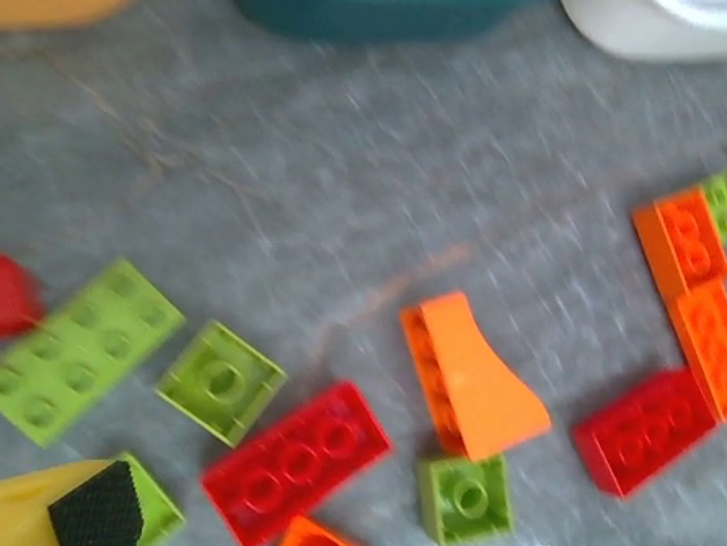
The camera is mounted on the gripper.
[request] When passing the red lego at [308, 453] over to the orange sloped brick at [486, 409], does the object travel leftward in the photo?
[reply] No.
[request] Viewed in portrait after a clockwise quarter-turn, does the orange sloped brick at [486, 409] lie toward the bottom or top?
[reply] Bottom.
